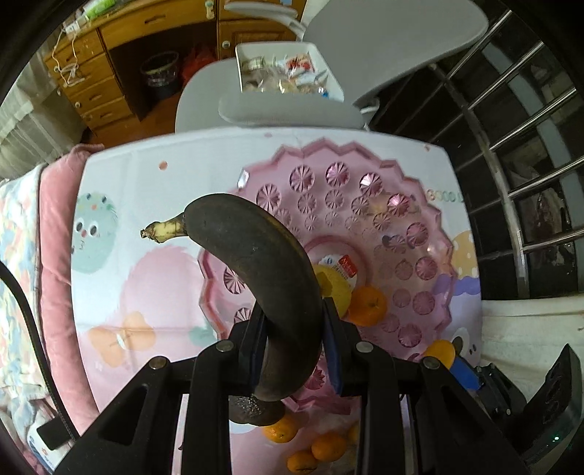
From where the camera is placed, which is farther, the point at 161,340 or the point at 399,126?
the point at 399,126

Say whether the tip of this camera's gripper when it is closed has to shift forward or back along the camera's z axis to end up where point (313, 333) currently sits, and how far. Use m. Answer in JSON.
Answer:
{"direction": "back", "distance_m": 0.029}

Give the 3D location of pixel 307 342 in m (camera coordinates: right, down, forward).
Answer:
(0.008, 0.045, 0.101)

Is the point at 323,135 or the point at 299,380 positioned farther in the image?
the point at 323,135

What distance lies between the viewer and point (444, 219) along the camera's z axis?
0.314 metres

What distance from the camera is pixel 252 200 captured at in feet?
0.681

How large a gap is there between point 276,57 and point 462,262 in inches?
29.31

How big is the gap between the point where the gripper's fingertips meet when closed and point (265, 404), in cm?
12.5

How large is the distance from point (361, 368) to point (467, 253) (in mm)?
382

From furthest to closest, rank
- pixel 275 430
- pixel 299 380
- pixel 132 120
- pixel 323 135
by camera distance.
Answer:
pixel 132 120 → pixel 323 135 → pixel 275 430 → pixel 299 380

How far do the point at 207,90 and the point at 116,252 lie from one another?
553 mm

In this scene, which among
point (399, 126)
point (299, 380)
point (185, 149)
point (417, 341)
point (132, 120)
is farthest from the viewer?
point (132, 120)

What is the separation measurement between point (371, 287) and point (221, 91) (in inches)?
25.30

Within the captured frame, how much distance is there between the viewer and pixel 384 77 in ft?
0.982

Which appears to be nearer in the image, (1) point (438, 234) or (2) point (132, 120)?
(1) point (438, 234)

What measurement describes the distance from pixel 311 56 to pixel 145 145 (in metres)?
0.578

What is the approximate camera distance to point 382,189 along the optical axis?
24.6 cm

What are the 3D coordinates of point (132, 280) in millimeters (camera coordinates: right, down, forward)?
(-190, 39, 219)

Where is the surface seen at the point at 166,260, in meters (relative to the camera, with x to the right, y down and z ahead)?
(-0.143, 0.014, 0.232)

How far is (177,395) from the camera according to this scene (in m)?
0.061

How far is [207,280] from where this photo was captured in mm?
173

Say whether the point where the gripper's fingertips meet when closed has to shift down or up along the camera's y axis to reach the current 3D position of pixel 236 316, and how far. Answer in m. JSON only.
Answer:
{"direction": "down", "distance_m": 0.025}

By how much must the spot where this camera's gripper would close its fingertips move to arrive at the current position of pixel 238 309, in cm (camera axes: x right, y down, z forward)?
(-4.7, 2.0, 6.1)

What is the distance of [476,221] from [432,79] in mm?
414

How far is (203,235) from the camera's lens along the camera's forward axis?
10.0 centimetres

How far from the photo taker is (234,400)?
17.6 centimetres

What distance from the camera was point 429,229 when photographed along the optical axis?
0.771 feet
